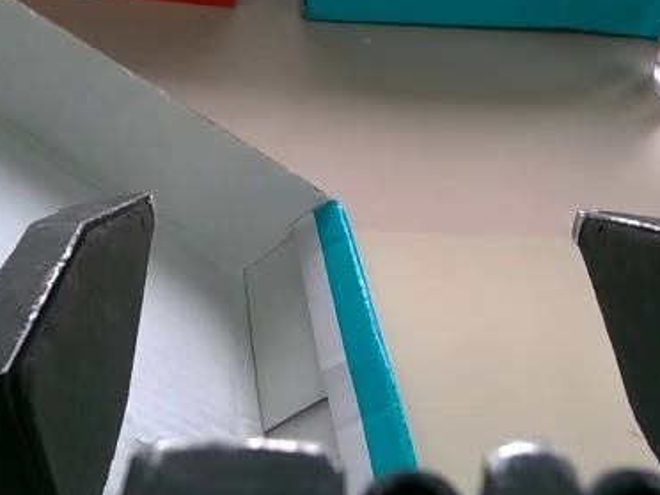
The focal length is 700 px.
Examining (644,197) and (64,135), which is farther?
(644,197)

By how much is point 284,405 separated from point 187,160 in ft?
0.256

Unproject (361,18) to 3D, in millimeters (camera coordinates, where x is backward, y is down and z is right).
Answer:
(-383, -127, 17)

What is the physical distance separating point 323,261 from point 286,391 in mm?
38

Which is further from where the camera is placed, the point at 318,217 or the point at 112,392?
the point at 318,217

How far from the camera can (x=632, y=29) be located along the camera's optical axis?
399mm

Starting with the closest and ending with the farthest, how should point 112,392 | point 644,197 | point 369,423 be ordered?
point 112,392
point 369,423
point 644,197

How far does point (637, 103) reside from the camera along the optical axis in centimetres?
36.1

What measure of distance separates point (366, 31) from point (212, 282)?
0.217 m

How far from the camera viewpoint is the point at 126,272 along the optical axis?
0.285 feet

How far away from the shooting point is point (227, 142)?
8.27 inches

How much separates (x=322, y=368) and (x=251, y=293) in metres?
0.048

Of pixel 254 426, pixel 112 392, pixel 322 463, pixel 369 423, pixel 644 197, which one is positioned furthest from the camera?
pixel 644 197

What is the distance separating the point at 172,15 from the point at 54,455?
1.137ft

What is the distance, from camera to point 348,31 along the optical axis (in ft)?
1.251

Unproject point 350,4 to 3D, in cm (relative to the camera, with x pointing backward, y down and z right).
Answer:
(-37.5, -13.3, 1.1)

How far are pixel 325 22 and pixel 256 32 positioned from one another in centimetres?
4.2

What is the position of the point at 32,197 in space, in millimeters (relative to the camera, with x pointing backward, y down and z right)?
(-190, -14, -81)

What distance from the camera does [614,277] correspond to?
0.094 meters

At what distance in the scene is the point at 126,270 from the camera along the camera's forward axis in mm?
87

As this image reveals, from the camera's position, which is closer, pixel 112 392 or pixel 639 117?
pixel 112 392

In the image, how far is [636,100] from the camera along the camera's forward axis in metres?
0.362

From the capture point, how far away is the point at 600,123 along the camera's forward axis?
344 millimetres
